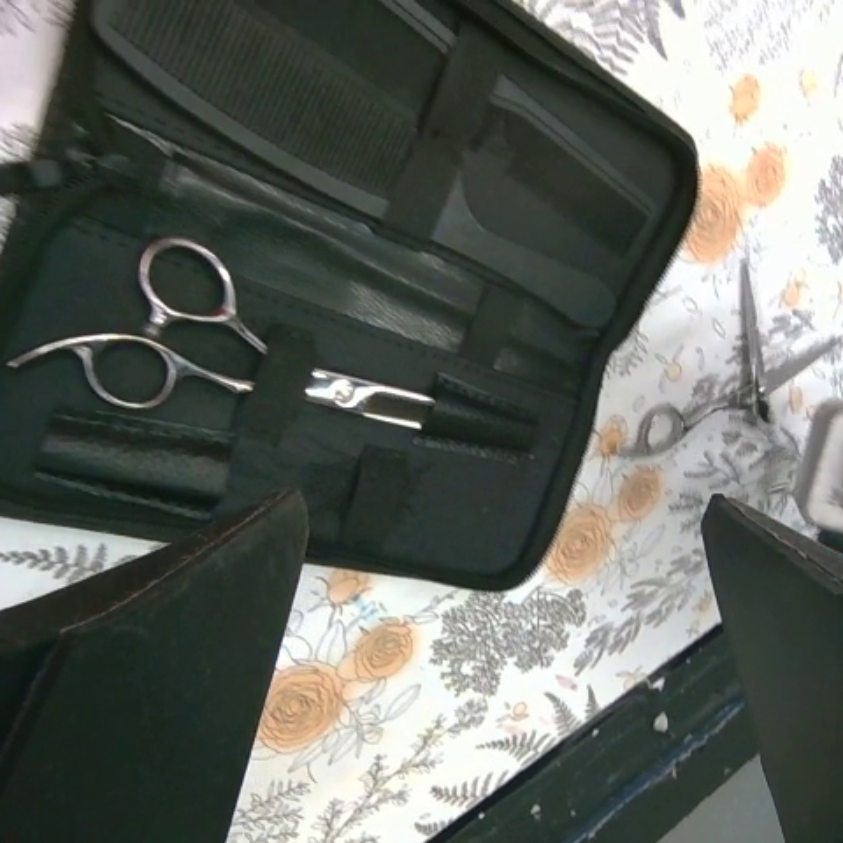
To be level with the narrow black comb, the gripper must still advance 5.1 inches.
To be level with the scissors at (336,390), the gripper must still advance 3.4 inches.
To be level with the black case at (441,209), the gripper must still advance 5.4 inches.
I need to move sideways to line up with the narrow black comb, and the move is 3.3 inches left.
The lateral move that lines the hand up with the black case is 1.0 inches left.
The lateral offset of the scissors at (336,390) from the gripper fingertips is 2.4 inches left.
